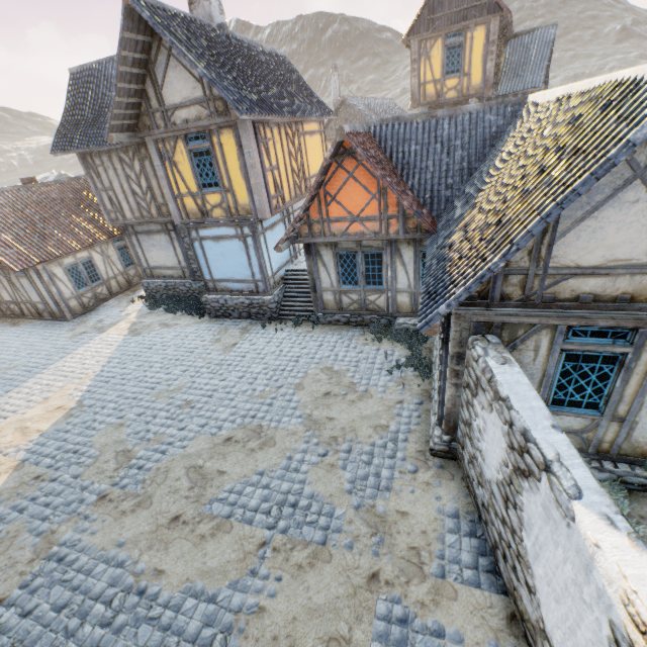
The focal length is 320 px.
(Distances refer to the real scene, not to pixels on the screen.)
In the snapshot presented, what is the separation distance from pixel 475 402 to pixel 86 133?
1645 centimetres

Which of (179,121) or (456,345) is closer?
(456,345)

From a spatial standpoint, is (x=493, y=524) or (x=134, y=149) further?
(x=134, y=149)

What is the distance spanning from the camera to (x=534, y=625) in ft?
13.5

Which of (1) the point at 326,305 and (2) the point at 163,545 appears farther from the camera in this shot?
(1) the point at 326,305

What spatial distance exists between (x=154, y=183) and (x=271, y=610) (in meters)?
14.2

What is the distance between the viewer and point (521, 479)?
13.3ft

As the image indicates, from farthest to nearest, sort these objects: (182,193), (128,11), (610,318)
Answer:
(182,193) → (128,11) → (610,318)

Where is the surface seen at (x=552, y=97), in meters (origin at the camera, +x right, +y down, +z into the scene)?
(4.90, -4.84, 6.93)

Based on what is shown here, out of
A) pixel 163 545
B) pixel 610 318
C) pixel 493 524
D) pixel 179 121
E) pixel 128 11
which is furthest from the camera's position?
pixel 179 121

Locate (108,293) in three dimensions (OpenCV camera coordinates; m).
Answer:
(-11.77, -1.63, 17.72)

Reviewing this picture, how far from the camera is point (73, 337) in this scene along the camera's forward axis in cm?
1437

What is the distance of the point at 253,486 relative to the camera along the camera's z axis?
6.92 metres

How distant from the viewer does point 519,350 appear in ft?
17.9

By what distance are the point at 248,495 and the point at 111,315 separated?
13287 mm

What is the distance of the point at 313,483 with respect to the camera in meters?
6.80

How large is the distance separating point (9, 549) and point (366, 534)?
7.06 meters

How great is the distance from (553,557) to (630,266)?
394 centimetres

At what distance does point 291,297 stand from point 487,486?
9.98 meters

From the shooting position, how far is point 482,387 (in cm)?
496

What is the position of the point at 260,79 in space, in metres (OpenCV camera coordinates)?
(-2.36, -9.10, 12.06)

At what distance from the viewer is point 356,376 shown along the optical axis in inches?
377

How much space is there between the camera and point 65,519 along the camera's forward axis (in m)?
6.83
